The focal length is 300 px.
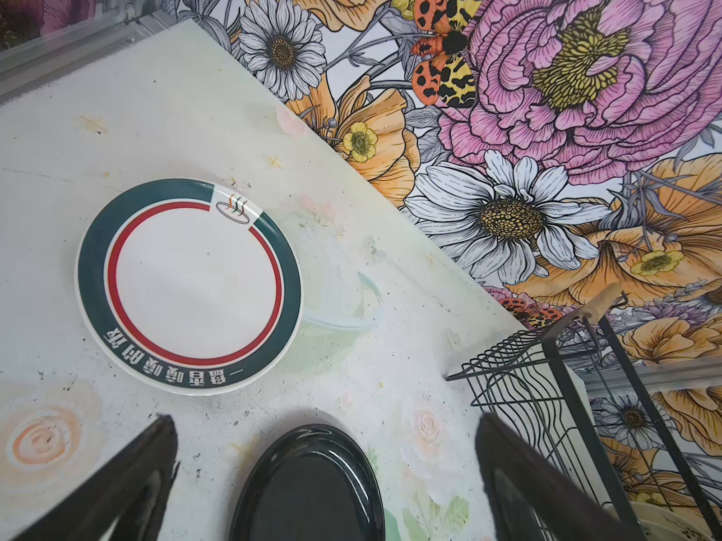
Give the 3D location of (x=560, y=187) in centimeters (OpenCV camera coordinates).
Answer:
(30.6, -12.1, 50.6)

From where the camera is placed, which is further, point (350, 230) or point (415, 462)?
point (350, 230)

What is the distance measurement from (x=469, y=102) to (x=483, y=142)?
0.206 feet

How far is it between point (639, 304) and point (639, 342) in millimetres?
140

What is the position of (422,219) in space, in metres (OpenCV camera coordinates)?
(0.113, -0.092, 0.593)

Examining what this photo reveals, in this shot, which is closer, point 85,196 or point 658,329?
point 85,196

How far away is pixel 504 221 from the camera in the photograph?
22.27 inches

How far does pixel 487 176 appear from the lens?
510mm

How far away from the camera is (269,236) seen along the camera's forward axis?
0.309 m

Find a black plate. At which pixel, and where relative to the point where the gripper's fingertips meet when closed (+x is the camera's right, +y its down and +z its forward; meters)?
[309, 487], offset (-0.036, 0.132, 0.177)

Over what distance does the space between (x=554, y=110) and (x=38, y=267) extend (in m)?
0.580

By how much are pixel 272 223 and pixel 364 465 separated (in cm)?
24.3

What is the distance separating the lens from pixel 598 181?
49.1 centimetres

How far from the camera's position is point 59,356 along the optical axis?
0.632 ft

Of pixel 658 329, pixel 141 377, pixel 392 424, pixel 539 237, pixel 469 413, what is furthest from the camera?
pixel 658 329

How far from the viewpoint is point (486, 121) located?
17.75 inches

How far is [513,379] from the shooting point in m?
0.613

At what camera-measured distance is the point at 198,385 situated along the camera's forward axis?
8.29 inches
